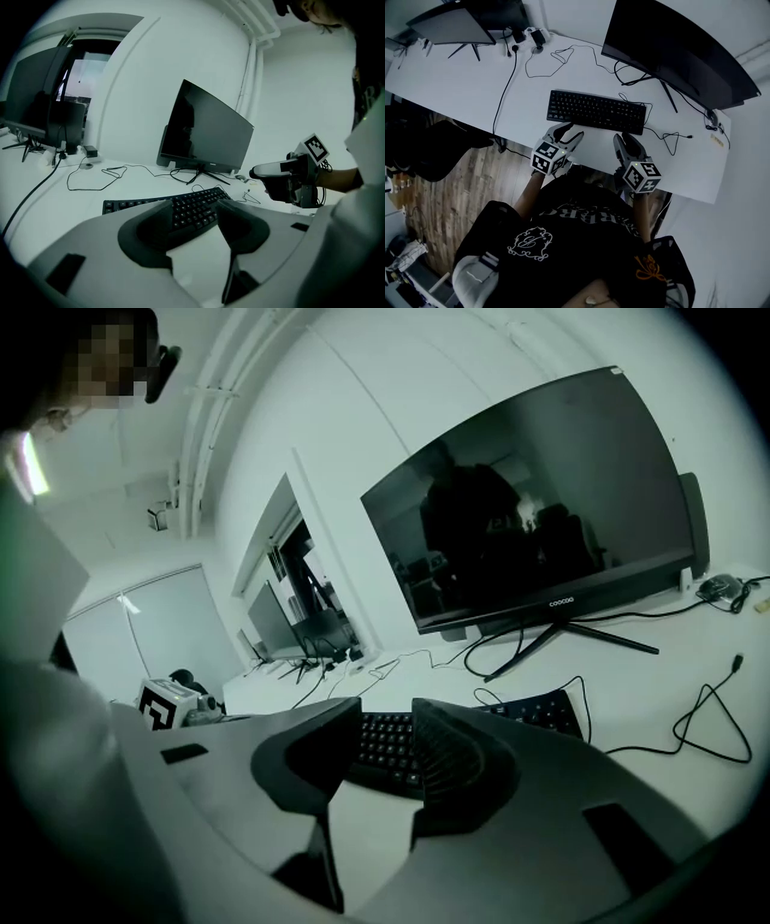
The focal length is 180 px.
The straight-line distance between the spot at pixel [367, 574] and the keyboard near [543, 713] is 0.69 m.
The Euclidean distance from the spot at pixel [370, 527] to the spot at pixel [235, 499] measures 1.61 m.
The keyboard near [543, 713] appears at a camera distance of 0.17 m.
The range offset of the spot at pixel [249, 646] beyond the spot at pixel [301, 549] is 0.38 m.
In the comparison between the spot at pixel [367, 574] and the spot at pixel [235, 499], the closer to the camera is the spot at pixel [367, 574].
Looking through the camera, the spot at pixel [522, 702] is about 0.20 m away.
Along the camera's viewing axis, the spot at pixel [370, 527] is 0.65 m out.
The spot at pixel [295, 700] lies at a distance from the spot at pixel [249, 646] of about 1.61 m.
